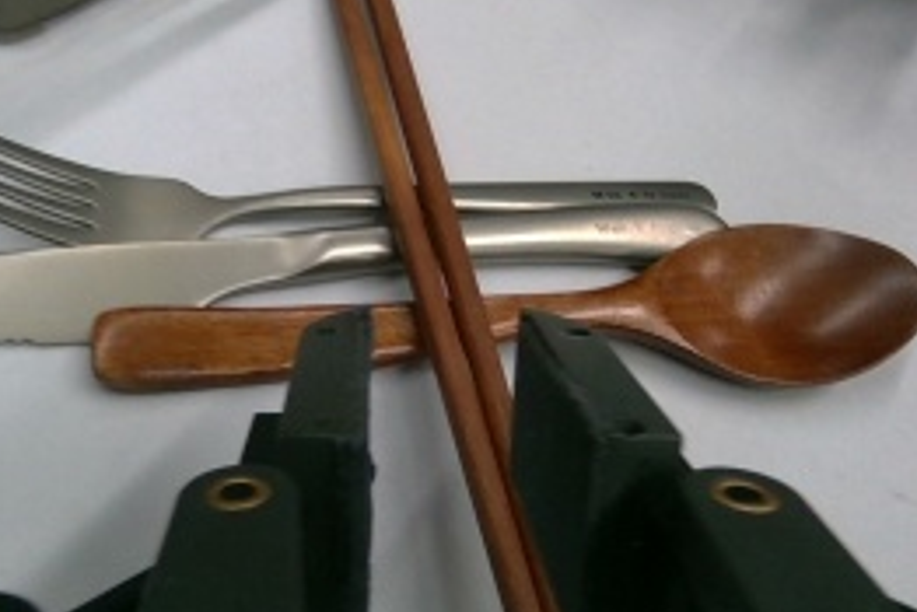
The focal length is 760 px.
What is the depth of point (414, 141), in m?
0.179
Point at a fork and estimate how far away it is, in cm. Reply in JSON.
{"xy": [75, 204], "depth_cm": 16.2}
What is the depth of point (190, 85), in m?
0.196
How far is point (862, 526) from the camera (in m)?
0.158
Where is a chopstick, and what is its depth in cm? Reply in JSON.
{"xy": [425, 229], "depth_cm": 16.2}
